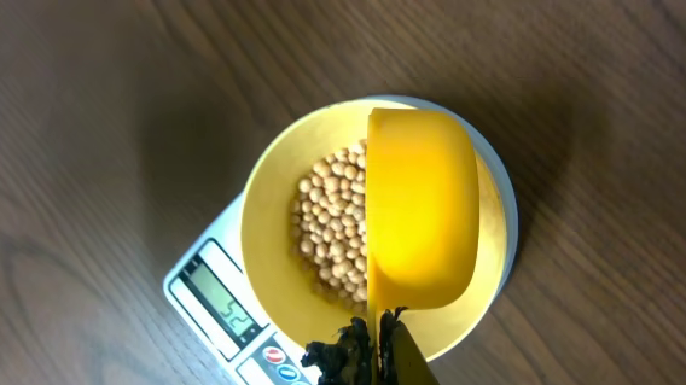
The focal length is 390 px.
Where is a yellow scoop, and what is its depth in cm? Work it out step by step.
Location: (422, 193)
Opposite edges: (422, 110), (422, 308)
Span in the image = 308 - 110 = 198 px
Actual span ≈ 5.8 cm
Distance from the camera = focal length × actual span / span in the image = 390 × 5.8 / 198 = 11.4 cm
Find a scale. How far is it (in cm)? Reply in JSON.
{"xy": [207, 290], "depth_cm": 25.8}
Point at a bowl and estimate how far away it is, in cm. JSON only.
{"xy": [307, 318], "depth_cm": 19.3}
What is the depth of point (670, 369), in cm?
22.8
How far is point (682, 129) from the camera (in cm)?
22.0
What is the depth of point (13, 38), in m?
0.297
